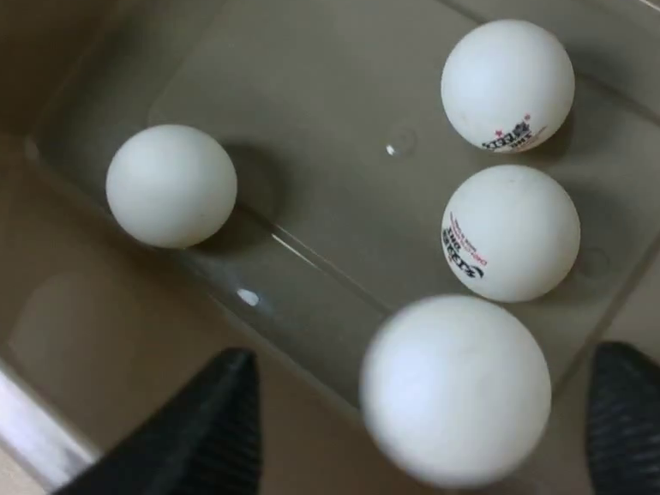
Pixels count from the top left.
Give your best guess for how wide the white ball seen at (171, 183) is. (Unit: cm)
~4 centimetres
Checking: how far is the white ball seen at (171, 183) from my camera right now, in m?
~0.23 metres
